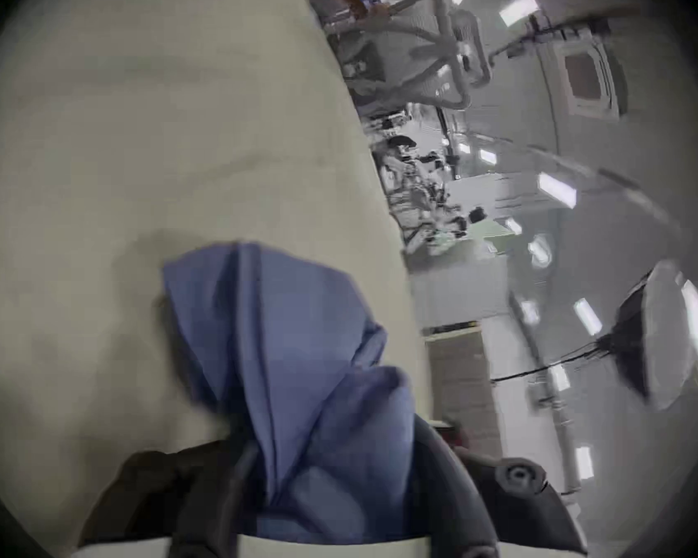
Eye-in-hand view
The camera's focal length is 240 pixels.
Q: By how much does the camera's distance to the surface at x=495, y=304 exceed its distance to the surface at x=179, y=166?
A: 10.0 feet
Q: Work out which of the surface at x=396, y=166 and the surface at x=527, y=238 is closer to the camera.
A: the surface at x=396, y=166
Q: How far off is the surface at x=288, y=154 from whoever took this picture?
A: 0.6 feet
Q: I need to know which of the surface at x=463, y=310 and the surface at x=253, y=163 is farther from the camera.
A: the surface at x=463, y=310
Q: Roughly how far is the surface at x=527, y=238 from the surface at x=396, y=166 in the actual scene?
A: 16.9 feet
